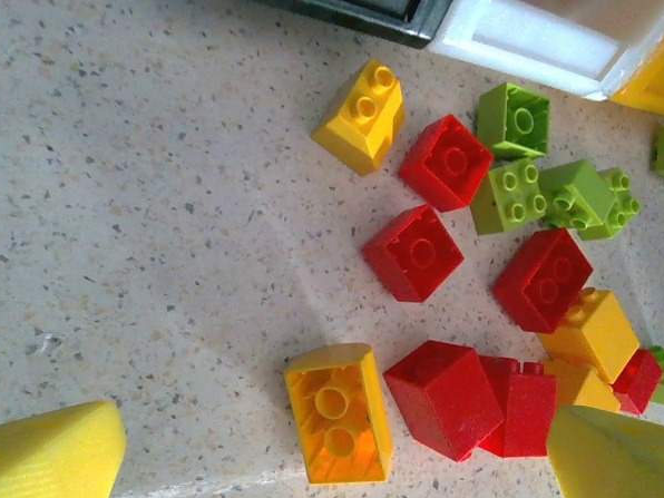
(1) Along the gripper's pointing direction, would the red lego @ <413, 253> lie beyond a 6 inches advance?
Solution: No.
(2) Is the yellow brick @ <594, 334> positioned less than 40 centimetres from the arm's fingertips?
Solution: Yes.
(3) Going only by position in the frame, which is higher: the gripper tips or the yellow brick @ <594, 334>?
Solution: The yellow brick @ <594, 334>.
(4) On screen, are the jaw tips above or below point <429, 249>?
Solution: Below.
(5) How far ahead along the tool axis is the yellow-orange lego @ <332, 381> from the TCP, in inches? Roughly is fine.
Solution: 2 inches.
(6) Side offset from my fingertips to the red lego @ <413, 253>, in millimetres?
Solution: 34 millimetres right.
